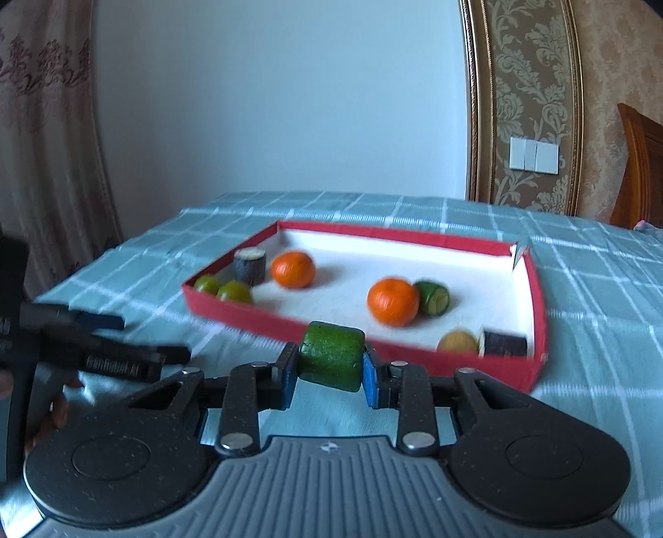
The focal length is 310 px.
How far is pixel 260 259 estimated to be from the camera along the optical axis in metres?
0.329

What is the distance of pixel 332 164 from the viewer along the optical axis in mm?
869

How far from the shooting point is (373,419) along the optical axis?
0.598 feet

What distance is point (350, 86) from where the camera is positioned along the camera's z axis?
0.750m

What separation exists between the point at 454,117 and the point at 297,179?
1.662 ft

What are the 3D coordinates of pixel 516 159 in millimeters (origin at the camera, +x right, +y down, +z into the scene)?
(523, -326, 706)

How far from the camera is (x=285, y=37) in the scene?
27.27 inches

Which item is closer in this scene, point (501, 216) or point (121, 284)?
point (121, 284)

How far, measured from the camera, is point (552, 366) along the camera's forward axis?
0.193 meters

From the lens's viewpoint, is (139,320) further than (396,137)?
No

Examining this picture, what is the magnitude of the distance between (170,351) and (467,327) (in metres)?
0.244

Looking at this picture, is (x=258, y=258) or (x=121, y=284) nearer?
(x=258, y=258)

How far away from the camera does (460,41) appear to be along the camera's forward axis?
1.951 feet

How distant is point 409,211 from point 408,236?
20.2 cm

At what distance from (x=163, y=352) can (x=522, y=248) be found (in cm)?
36.8

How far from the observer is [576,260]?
13.38 inches

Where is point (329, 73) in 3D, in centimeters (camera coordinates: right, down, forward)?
(0.3, -56.8, 73.8)

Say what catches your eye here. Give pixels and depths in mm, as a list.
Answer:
- red tray [257, 320]: 248 mm
- green cucumber chunk [331, 356]: 128 mm
- tan fruit [458, 342]: 200 mm
